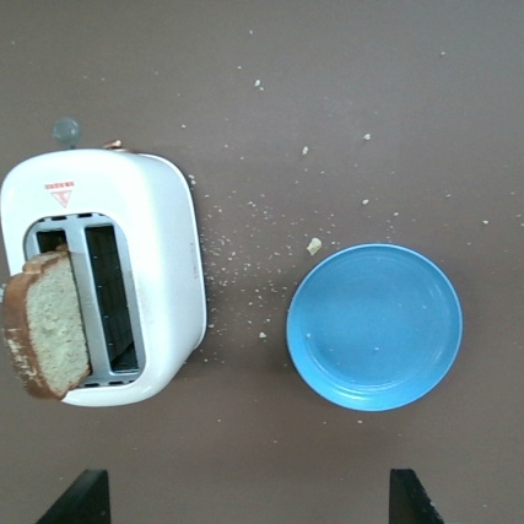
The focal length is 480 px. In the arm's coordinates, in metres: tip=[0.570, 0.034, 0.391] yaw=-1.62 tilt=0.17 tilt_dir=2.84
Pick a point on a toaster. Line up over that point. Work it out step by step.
Toaster: pixel (106, 288)
Where the gripper would land: (287, 267)
Gap right in the image ~ -0.155 m
Gap up in the image ~ 0.008 m (as if seen from straight overhead; perspective puts the point's pixel below the landing spot)
Image right, in the arm's axes = (cos(yaw), sin(yaw)) = (cos(-1.62), sin(-1.62)) = (-0.049, -0.999)
Image up, in the arm's axes = (-sin(yaw), cos(yaw)) = (0.999, -0.049)
Move = gap right * image right + gap up * image up = -0.155 * (-0.049, -0.999) + 0.008 * (0.999, -0.049) = (0.016, 0.154) m
Target = tip + move = (0.570, 0.034) + (0.016, 0.154) = (0.586, 0.188) m
Length of the move = sqrt(0.016**2 + 0.154**2) = 0.155 m
Lined up before moving (within 0.02 m)? 0.155 >= 0.02, so no
